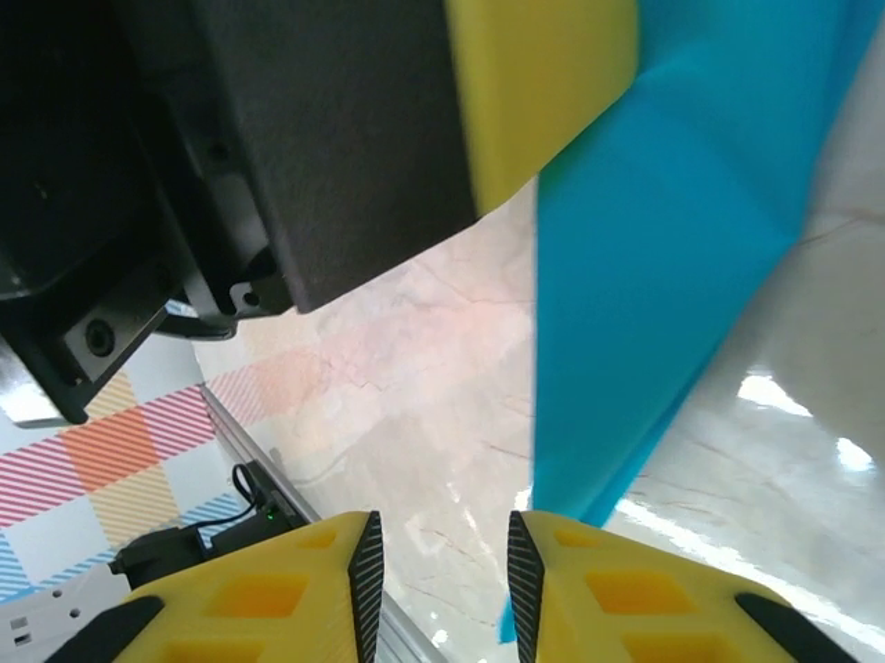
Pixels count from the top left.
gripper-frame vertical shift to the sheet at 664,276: Up 38 millimeters.
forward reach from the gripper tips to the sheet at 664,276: 26 millimeters.
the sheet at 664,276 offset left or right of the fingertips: Right 40 millimeters.
